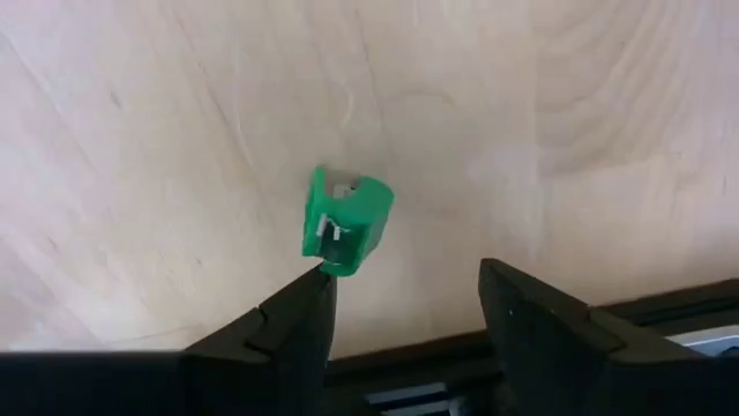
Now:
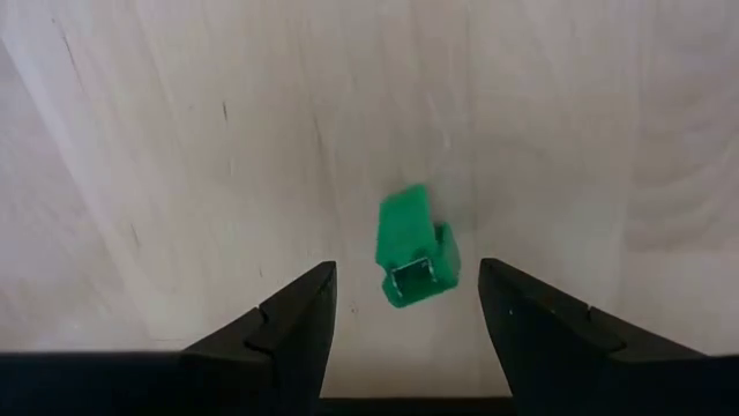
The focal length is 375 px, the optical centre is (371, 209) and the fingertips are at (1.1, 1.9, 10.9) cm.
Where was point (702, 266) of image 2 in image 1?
[611, 182]
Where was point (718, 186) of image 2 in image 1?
[613, 105]
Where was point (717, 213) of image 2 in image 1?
[616, 130]
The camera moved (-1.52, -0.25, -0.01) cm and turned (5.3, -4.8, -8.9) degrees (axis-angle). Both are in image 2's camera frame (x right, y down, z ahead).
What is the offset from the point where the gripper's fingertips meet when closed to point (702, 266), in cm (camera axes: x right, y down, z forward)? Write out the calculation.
Match in image 1: (611, 182)
Lens distortion: small
Without the rotation = (611, 182) rotated by (-5.3, 4.8, 8.9) degrees = (657, 258)
Parallax in x = 657 − 702 = -45 px
Pixels from centre = 657 − 371 = 286 px
Depth = (focal length × move right − pixels from centre × move ahead) ÷ parallax = (375 × (-1.52) − 286 × (-0.01)) ÷ (-45) = (-570 − (-2.86)) ÷ (-45) = -567.14 ÷ (-45) = 12.6 cm
Right of the camera ≈ 11.3 cm
Down from the camera ≈ 1.9 cm
From the fingertips = (right, down, depth) − fingertips = (11.3, 1.9, 12.6) − (1.1, 1.9, 10.9) = (10.2, 0.0, 1.7) cm
Between the fingers? no
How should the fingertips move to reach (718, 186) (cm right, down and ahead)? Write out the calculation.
Match in image 1: (613, 105)
Lens distortion: small
Without the rotation = (613, 105) rotated by (-5.3, 4.8, 8.9) degrees = (667, 179)
Parallax in x = 667 − 718 = -51 px
Pixels from centre = 667 − 371 = 296 px
Depth = (focal length × move right − pixels from centre × move ahead) ÷ parallax = (375 × (-1.52) − 296 × (-0.01)) ÷ (-51) = (-570 − (-2.96)) ÷ (-51) = -567.04 ÷ (-51) = 11.1 cm
Right of the camera = (x − centre x) × depth ÷ focal length = (718 − 371) × 11.1 ÷ 375 = 10.3 cm
Down from the camera = (y − centre y) × depth ÷ focal length = (186 − 209) × 11.1 ÷ 375 = -0.7 cm
From the fingertips = (right, down, depth) − fingertips = (10.3, -0.7, 11.1) − (1.1, 1.9, 10.9) = (9.2, -2.6, 0.2) cm
Between the fingers? no
